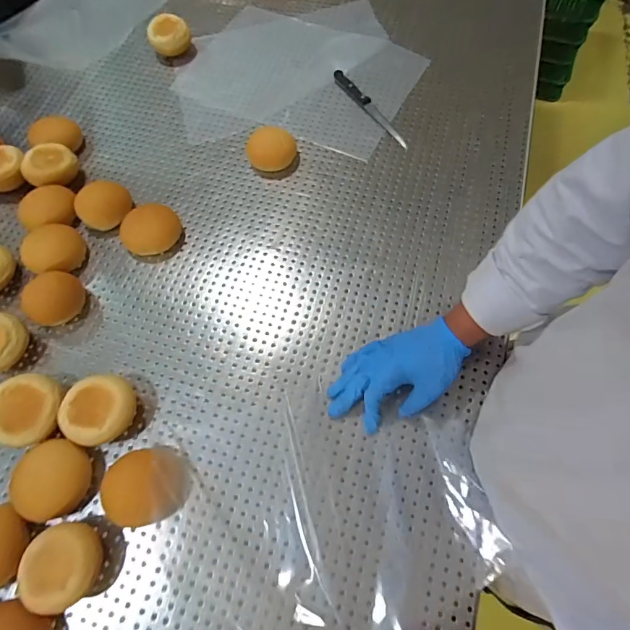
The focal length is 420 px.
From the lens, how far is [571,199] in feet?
1.195

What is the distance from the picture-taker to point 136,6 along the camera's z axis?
0.879m

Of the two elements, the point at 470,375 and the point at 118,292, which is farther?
the point at 118,292

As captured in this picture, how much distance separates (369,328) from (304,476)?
200mm

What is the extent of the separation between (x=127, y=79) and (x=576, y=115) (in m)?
1.839

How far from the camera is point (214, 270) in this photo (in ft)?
2.022

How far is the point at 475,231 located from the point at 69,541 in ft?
2.054

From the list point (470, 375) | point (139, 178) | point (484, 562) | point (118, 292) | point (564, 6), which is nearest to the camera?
point (484, 562)

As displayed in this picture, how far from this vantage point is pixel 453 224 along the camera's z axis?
612mm

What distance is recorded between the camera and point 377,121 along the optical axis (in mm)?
705

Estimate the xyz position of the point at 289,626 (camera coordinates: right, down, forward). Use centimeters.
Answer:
(-2.5, 31.9, 45.6)

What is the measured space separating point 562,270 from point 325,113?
0.506m

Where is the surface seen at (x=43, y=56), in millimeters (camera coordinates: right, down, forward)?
(-506, -482, 759)

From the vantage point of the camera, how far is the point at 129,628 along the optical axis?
1.535 ft

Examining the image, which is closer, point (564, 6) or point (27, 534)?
point (27, 534)

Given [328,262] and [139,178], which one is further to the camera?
[139,178]

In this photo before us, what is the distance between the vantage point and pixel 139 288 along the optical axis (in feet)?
1.992

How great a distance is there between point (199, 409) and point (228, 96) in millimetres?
569

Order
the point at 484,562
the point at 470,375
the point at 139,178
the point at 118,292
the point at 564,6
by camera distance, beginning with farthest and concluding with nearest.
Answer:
1. the point at 564,6
2. the point at 139,178
3. the point at 118,292
4. the point at 470,375
5. the point at 484,562

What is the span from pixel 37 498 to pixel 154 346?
8.12 inches

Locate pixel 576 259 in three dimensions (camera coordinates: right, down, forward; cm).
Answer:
(24.6, -5.3, 38.9)

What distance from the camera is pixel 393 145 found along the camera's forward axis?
68.0 cm

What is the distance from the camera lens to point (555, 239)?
394mm
